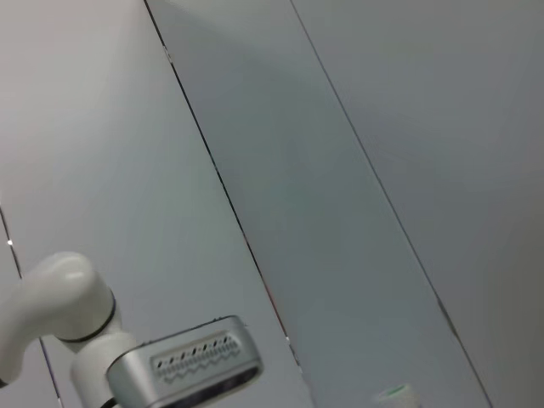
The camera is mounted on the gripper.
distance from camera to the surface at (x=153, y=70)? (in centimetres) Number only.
108.9
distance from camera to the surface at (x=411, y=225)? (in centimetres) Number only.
67.5
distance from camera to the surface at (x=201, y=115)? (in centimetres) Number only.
106.4
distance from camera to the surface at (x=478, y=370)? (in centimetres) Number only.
64.3
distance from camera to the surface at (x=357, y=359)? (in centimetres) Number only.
83.4
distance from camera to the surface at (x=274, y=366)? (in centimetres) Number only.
96.1
